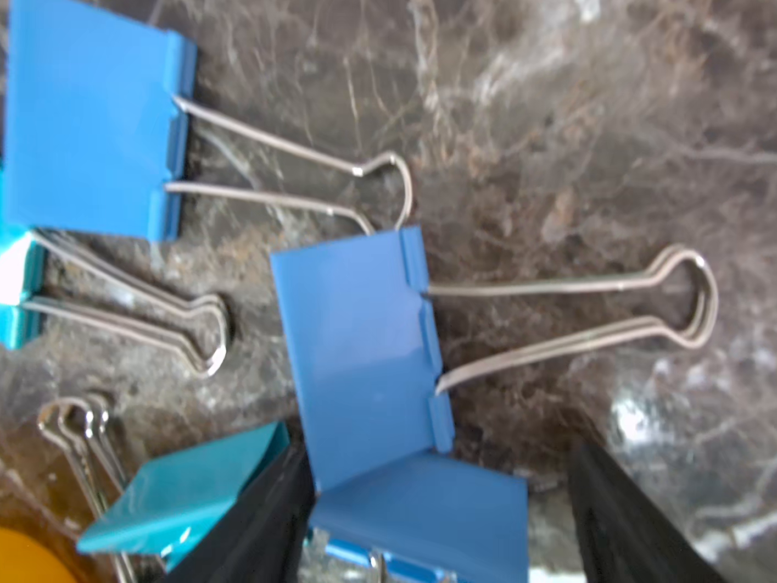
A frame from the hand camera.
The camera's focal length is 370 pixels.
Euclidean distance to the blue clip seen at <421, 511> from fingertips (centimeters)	1.2
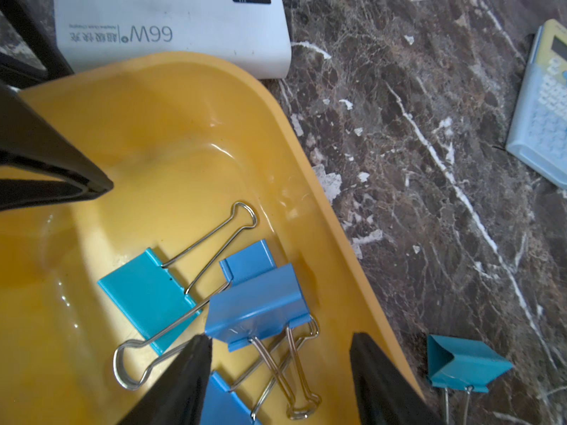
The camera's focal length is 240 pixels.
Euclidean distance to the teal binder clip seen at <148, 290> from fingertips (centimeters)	9.1
